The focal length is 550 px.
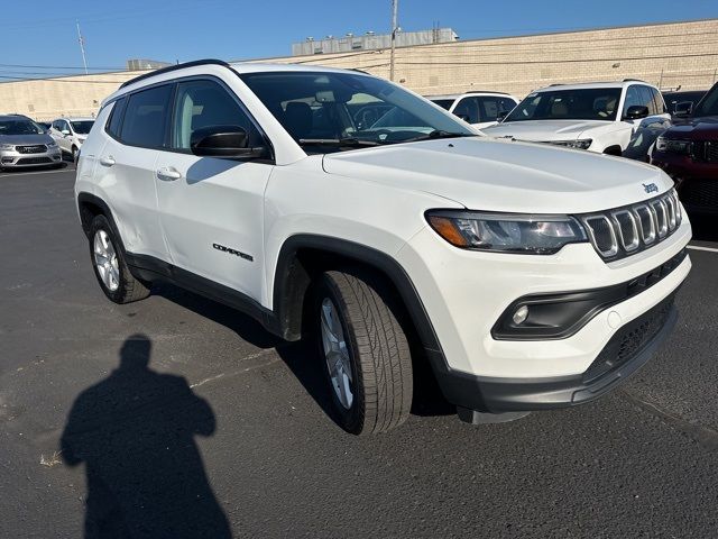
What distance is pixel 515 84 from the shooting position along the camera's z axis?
47.0 meters

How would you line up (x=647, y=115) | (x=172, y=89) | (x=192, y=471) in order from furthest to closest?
(x=647, y=115)
(x=172, y=89)
(x=192, y=471)

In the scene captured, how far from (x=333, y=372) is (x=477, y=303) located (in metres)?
1.04

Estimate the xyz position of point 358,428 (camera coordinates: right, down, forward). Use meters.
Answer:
(0.00, 0.75, 2.61)

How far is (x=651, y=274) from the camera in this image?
2.35 metres

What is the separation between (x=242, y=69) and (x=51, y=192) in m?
11.5

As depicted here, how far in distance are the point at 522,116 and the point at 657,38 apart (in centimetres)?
4114

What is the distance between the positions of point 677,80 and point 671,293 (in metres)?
47.8

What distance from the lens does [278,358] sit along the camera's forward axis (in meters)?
3.66

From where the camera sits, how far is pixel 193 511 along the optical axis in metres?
2.30

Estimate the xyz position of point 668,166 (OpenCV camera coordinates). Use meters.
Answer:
(3.17, -1.05, 5.66)

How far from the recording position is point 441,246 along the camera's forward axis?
6.77 ft

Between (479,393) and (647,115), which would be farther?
(647,115)

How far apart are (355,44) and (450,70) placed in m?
22.9

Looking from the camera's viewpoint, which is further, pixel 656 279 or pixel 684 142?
pixel 684 142

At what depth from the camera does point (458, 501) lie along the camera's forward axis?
2312 millimetres

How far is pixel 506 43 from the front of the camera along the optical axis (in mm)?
46844

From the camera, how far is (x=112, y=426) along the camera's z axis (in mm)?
2945

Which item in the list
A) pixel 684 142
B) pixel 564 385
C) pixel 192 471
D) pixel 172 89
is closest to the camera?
pixel 564 385

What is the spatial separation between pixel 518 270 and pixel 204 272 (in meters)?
2.10

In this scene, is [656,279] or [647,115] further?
[647,115]

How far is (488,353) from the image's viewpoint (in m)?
2.07

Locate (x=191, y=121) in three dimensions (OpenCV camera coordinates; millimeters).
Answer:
(-1080, -950, 3557)
